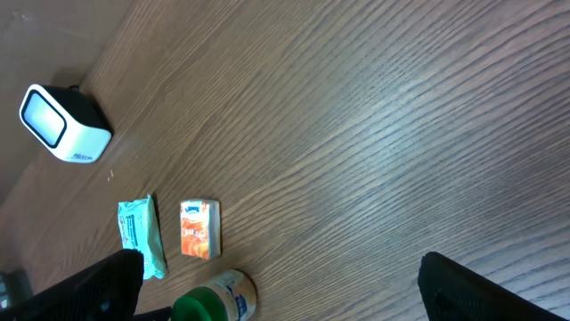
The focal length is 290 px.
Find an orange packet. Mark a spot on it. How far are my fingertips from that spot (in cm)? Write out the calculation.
Where the fingertips would meet: pixel (281, 265), depth ≈ 9.5 cm
Orange packet: pixel (199, 209), depth ≈ 38.1 cm
Ahead = object depth − fingertip depth = 38.1 − 9.5 = 28.6 cm
Right of the fingertips ≈ -11.0 cm
Down from the fingertips ≈ 3.2 cm
Distance = √(ahead² + right² + down²) = √(28.6² + (-11.0)² + 3.2²) = 30.8 cm
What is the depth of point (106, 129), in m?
0.501
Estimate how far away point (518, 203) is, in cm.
24.0
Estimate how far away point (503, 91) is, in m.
0.242
